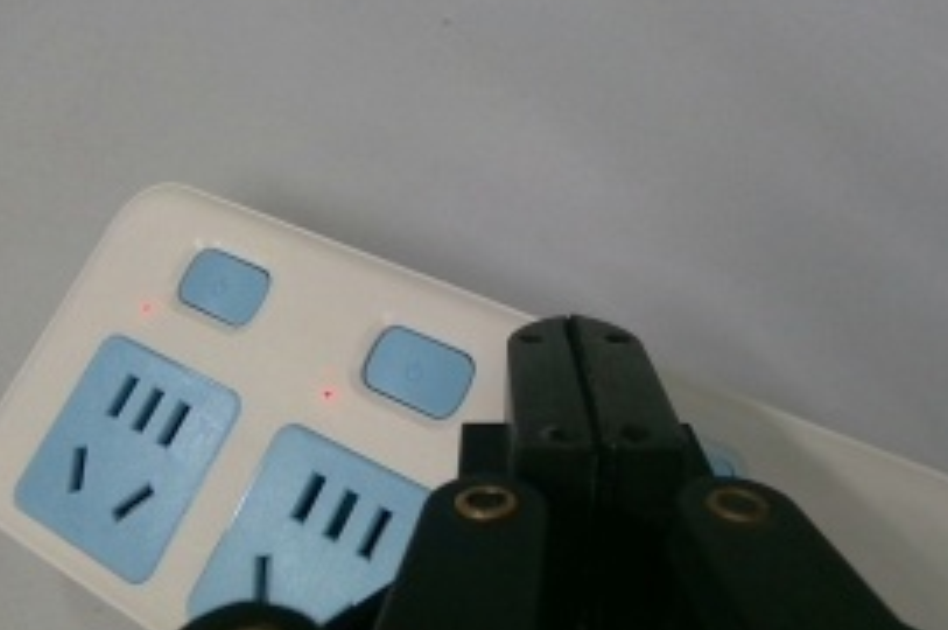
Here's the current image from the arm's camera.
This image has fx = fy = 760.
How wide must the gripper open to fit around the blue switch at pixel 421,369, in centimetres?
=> 1.1
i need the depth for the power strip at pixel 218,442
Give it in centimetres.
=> 12.6
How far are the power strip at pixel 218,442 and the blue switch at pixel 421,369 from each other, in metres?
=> 0.037
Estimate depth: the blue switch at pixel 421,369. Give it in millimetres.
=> 122
